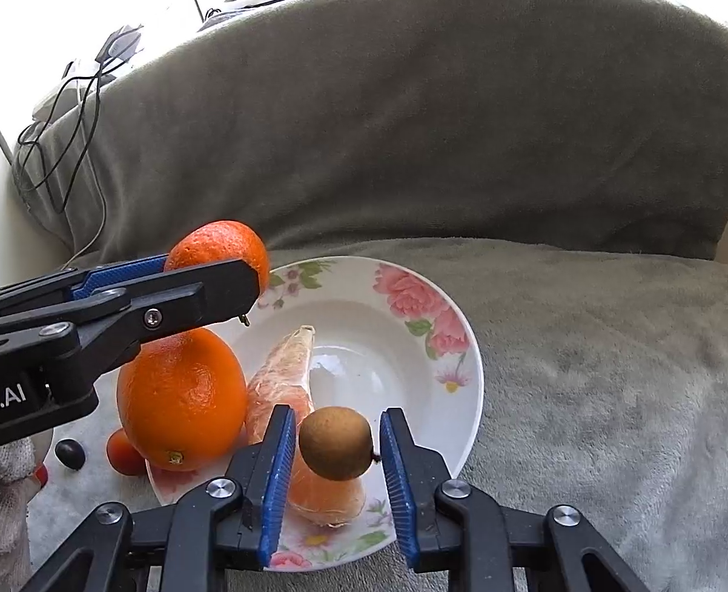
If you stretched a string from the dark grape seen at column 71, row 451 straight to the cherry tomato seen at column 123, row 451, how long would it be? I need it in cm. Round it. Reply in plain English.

Close to 7 cm.

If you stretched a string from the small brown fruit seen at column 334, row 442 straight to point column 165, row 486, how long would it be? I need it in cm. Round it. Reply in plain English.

Close to 11 cm.

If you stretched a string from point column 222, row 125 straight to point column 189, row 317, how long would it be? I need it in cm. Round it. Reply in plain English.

Close to 23 cm.

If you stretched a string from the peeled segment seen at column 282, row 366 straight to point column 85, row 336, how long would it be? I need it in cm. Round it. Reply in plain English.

Close to 12 cm.

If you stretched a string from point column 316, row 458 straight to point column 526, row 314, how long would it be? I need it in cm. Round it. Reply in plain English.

Close to 16 cm.

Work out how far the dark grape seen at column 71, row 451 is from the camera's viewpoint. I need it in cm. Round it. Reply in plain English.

It's 18 cm away.

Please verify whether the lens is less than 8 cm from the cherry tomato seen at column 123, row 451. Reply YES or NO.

NO

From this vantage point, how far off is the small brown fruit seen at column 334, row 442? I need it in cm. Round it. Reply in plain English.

About 10 cm.

